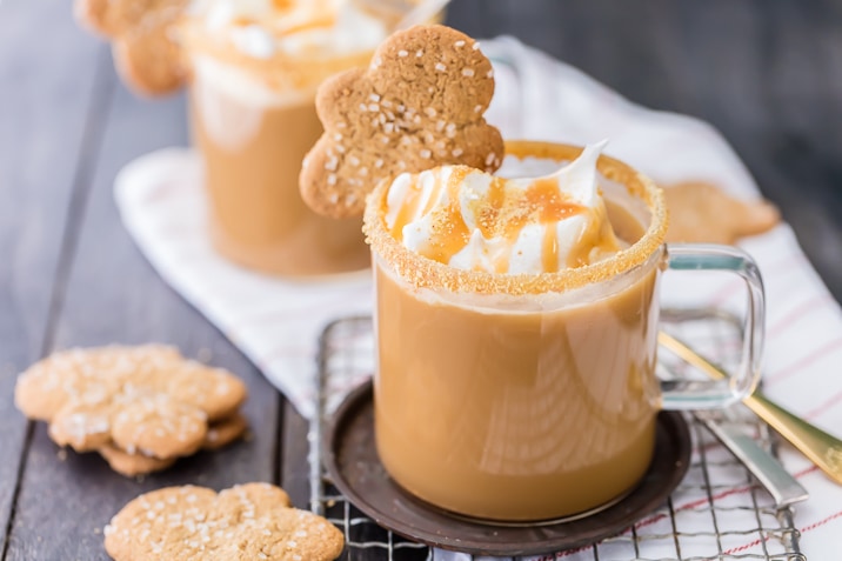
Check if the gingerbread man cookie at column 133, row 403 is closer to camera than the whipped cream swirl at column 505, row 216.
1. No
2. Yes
1. No
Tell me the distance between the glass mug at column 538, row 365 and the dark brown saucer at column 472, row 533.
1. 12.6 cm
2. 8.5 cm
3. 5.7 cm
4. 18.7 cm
3. 5.7 cm
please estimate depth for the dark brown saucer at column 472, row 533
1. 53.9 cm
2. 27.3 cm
1. 53.9 cm
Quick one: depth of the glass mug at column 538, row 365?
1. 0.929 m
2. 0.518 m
2. 0.518 m
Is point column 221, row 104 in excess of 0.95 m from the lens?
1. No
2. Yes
1. No
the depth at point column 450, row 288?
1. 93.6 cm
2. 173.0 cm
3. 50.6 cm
3. 50.6 cm
